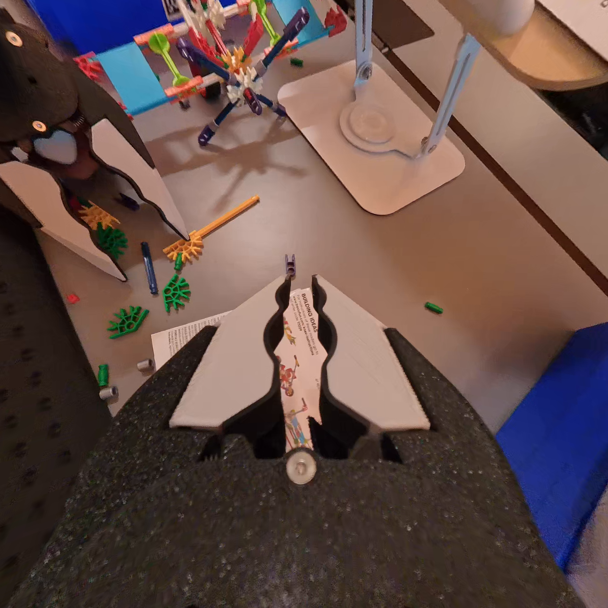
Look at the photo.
Input: How far is it from the colourful built model seen at (x=230, y=66) over to the booklet seen at (x=299, y=345) in centimetres? Tell me briefly.
Output: About 27.5 centimeters, straight-line.
Input: How far is it from the spot at (x=47, y=203) over to the small purple connector seen at (x=290, y=264) in centimetres? Tell me briefly.
Output: About 19.2 centimeters, straight-line.
Input: How far is it from the blue box seen at (x=559, y=395) over to the spot at (x=66, y=521) in centimetres? Tell me briefly.
Output: About 31.5 centimeters, straight-line.
